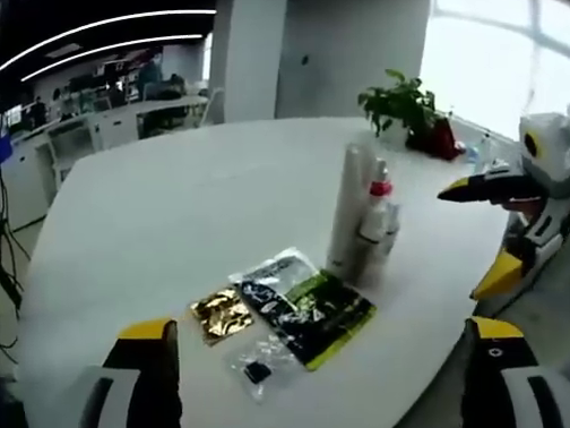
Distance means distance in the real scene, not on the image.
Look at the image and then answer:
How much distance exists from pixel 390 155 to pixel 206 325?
2.717 feet

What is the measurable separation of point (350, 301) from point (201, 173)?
484 millimetres

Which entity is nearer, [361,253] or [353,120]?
[361,253]

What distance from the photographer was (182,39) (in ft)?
13.556

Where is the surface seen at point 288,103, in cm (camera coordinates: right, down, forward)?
(2.2, -177.3, 358.8)

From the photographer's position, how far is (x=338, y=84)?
274.7 centimetres

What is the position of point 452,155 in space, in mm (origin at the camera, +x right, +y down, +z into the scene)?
(760, -273, 879)

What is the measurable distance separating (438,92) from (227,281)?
253.7cm

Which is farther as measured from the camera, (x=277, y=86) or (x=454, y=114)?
(x=277, y=86)

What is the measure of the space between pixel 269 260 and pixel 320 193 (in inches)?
9.49

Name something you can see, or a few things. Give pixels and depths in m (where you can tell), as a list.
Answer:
- white round table (180, 213): 0.437 m
- red-collared clear-capped bottle (378, 220)
- potted plant (405, 110): 0.844 m
- tall white tube (351, 208): 0.255 m

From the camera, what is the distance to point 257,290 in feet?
0.963

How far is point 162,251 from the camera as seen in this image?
1.131ft

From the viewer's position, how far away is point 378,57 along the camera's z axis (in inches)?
85.58

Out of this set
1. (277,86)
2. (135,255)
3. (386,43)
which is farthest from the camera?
(277,86)

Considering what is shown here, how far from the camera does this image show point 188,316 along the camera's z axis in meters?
0.254

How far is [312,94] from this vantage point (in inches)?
124.28

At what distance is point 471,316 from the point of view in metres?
0.239
